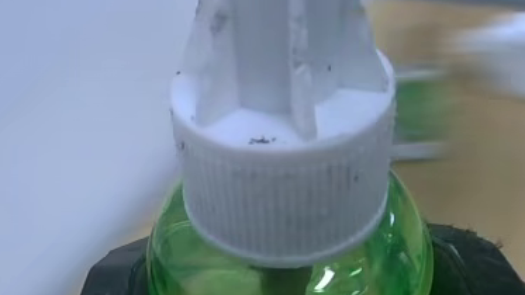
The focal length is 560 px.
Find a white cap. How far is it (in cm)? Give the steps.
Pixel: (283, 89)
Edges: (180, 70), (391, 70)
Span in pixels = 391 − 180 = 211 px
Real span ≈ 2.4 cm
Depth = focal length × real span / span in pixels = 560 × 2.4 / 211 = 6.4 cm
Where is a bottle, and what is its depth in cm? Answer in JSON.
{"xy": [289, 254], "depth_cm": 6.4}
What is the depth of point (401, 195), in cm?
7.7
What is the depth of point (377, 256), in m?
0.071
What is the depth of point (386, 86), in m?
0.062
